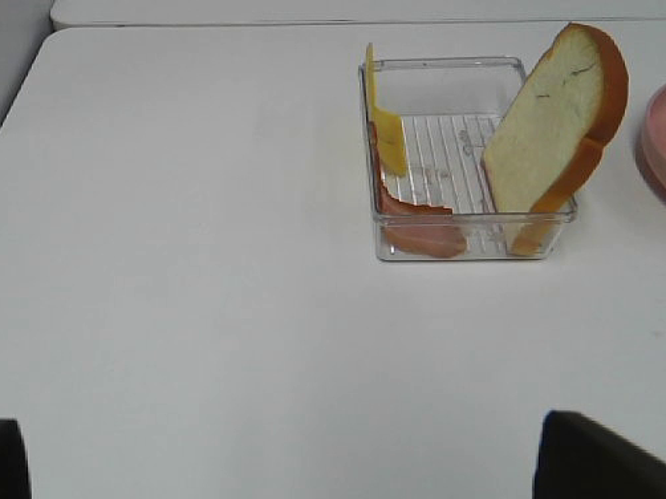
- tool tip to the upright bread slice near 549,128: 15.3 inches
